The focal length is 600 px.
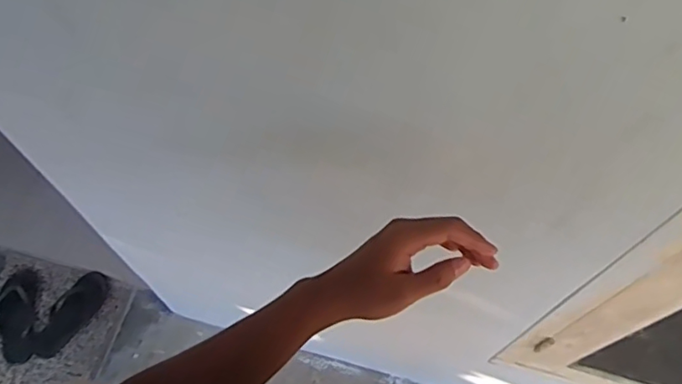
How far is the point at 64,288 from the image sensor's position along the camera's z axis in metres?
1.741

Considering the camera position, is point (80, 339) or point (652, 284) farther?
point (80, 339)

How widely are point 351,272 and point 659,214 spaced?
316mm

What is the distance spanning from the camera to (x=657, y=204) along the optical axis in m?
0.576

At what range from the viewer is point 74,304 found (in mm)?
1727

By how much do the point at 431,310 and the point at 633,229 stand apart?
3.644ft

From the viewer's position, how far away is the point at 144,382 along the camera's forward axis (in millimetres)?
530

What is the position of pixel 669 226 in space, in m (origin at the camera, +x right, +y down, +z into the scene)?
(0.333, 0.035, 0.605)

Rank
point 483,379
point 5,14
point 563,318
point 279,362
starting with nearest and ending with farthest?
point 279,362 → point 5,14 → point 563,318 → point 483,379

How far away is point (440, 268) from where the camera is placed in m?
0.503

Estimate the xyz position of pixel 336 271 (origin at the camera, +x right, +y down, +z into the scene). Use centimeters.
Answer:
(-0.4, 7.1, 53.5)

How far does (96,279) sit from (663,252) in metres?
1.544

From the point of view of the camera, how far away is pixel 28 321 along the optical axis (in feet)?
5.537

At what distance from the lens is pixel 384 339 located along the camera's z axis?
170.5cm

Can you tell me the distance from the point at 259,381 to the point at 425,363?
4.017 ft

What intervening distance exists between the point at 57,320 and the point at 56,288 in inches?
3.69

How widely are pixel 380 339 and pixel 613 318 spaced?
0.922 metres

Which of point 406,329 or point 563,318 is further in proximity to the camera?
point 406,329

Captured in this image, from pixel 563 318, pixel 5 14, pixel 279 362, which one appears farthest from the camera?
pixel 563 318

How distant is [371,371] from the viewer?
1701 mm

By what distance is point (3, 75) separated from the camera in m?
0.769

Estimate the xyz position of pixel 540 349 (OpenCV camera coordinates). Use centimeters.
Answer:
(36.1, 28.4, 107.7)

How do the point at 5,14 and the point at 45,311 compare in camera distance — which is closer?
the point at 5,14
